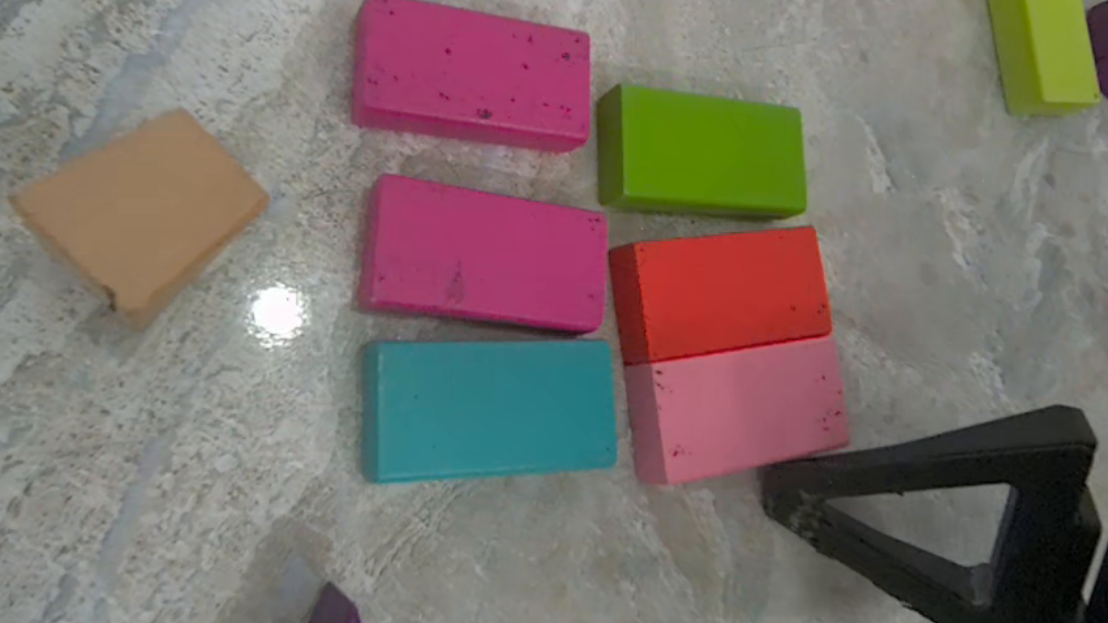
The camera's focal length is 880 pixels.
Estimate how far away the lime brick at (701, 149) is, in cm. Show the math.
Physical size ≈ 3.0 cm
Edge pixels: (697, 212), (706, 97)
Size in pixels = √((706 − 697)² + (212 − 97)²) = 115 px
Depth = focal length × physical size / size in pixels = 880 × 3.0 / 115 = 23.0 cm
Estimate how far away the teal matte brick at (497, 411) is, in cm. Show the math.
Physical size ≈ 6.1 cm
Edge pixels: (365, 412), (614, 411)
Size in pixels = √((614 − 365)² + (412 − 411)²) = 249 px
Depth = focal length × physical size / size in pixels = 880 × 6.1 / 249 = 21.6 cm
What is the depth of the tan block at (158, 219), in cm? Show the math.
Physical size ≈ 3.0 cm
Edge pixels: (92, 151), (203, 266)
Size in pixels = √((203 − 92)² + (266 − 151)²) = 160 px
Depth = focal length × physical size / size in pixels = 880 × 3.0 / 160 = 16.5 cm
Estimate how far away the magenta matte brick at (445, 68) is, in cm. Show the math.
Physical size ≈ 6.1 cm
Edge pixels: (356, 57), (590, 87)
Size in pixels = √((590 − 356)² + (87 − 57)²) = 236 px
Depth = focal length × physical size / size in pixels = 880 × 6.1 / 236 = 22.7 cm
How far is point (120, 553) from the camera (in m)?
0.185
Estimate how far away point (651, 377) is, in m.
0.224
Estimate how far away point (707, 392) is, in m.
0.228
